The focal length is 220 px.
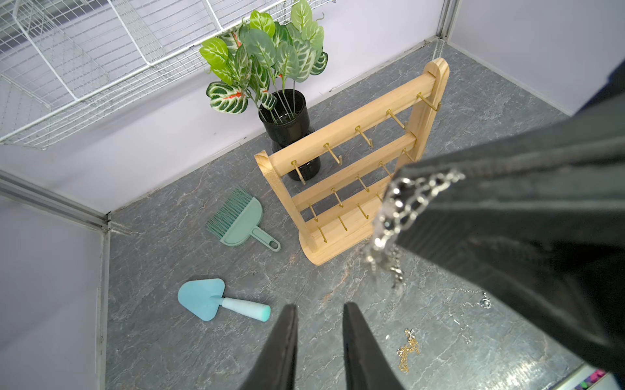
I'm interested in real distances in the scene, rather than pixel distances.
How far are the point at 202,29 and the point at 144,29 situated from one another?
103 mm

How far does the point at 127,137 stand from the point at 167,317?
40.8 centimetres

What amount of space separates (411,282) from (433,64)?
329 millimetres

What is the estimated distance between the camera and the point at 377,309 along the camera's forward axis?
389 millimetres

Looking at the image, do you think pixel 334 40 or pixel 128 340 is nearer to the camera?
pixel 128 340

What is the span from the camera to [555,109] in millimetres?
509

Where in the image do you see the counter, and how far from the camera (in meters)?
(162, 338), 0.435 meters

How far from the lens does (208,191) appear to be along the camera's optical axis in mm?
588

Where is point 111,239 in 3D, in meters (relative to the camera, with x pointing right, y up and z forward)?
(-0.535, -0.117, 0.576)

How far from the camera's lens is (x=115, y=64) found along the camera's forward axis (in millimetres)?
428

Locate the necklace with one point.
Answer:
[402, 205]

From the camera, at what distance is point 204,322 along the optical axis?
433 millimetres

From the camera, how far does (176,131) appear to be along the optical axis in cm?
57.4

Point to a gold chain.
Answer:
(408, 351)

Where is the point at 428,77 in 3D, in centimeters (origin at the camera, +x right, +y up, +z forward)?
(13.0, 12.4, 25.1)

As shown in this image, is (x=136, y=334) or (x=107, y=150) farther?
(x=107, y=150)

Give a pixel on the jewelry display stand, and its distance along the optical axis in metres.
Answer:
[373,112], 0.246 metres

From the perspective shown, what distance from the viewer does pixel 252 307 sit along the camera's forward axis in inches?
15.83

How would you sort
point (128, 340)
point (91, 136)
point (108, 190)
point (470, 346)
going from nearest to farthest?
point (470, 346)
point (128, 340)
point (91, 136)
point (108, 190)

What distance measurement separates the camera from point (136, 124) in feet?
1.73

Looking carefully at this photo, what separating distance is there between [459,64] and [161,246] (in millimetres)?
927
